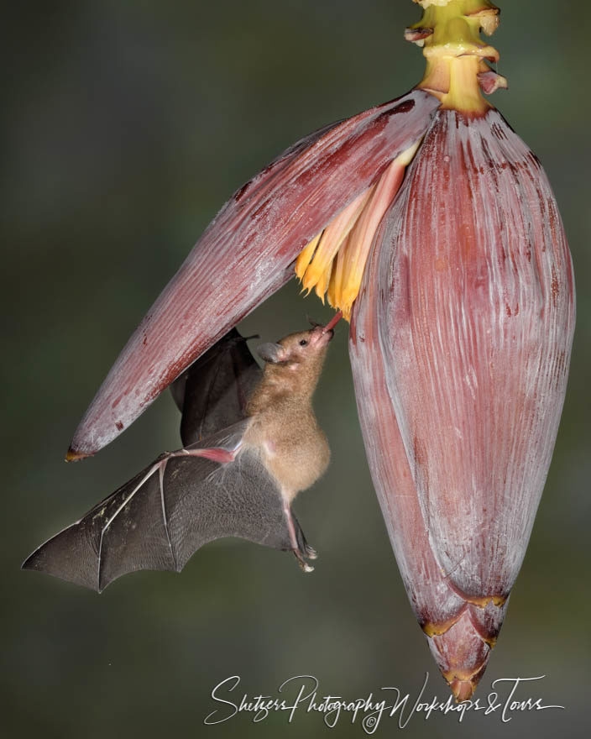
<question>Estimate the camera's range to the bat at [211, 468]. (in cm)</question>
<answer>about 54.2 centimeters</answer>
